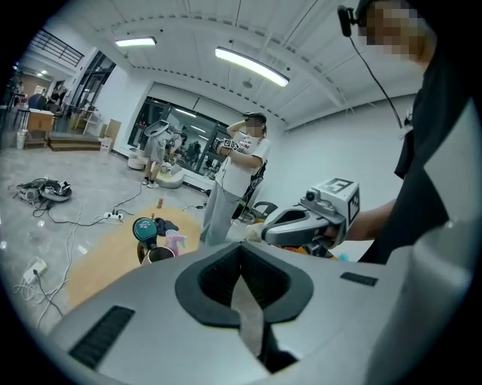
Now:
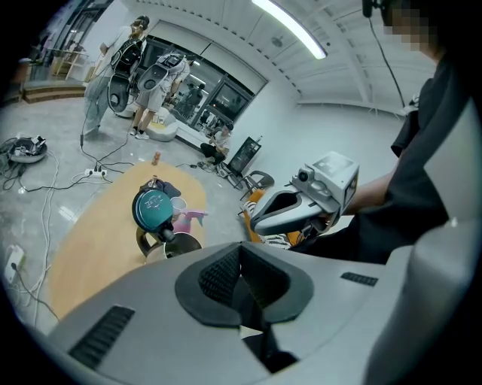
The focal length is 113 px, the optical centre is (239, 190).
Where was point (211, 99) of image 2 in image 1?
[209, 146]
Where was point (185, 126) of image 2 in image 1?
[190, 173]
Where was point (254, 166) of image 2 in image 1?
[259, 198]
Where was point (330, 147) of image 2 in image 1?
[323, 162]
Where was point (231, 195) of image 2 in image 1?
[238, 228]
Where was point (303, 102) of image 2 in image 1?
[289, 128]
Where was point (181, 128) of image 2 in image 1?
[187, 174]
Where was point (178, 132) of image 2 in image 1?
[185, 179]
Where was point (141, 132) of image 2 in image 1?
[152, 182]
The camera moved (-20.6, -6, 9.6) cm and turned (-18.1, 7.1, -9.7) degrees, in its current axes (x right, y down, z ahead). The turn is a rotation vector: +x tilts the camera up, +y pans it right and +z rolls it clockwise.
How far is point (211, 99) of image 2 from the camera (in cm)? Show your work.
Match in image 1: (209, 146)
Lens distortion: too large to triangulate
Depth ~ 241.8 cm
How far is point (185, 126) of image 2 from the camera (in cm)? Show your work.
Match in image 1: (190, 173)
Lens distortion: too large to triangulate
Depth ~ 236.7 cm
